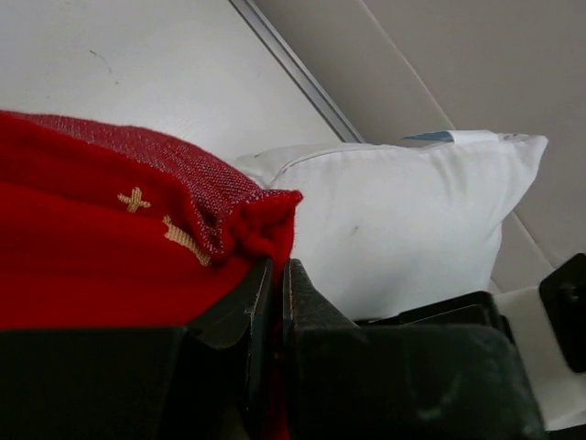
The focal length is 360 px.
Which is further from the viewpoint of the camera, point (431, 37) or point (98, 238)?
point (431, 37)

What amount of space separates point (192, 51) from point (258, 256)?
564mm

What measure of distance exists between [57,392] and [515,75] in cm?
60.0

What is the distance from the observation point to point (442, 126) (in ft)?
1.981

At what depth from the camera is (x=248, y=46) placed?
64.7 centimetres

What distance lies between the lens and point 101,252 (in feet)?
0.535

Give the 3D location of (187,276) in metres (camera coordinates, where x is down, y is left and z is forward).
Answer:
(0.024, 0.050, 0.166)

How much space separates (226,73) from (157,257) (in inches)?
20.93

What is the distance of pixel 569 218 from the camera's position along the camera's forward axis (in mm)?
574

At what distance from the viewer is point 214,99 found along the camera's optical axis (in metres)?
0.594

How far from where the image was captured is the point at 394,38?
1.851 ft

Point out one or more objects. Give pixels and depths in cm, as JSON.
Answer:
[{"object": "rail", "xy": [293, 69], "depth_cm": 68.4}]

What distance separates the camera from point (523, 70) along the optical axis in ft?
1.568

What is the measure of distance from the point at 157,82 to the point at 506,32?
0.502 metres

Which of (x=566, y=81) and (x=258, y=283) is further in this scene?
(x=566, y=81)

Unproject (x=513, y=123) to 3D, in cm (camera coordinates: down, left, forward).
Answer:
(-15.1, -32.3, 52.7)

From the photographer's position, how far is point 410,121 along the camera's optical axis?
2.096 ft

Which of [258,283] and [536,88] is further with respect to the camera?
[536,88]
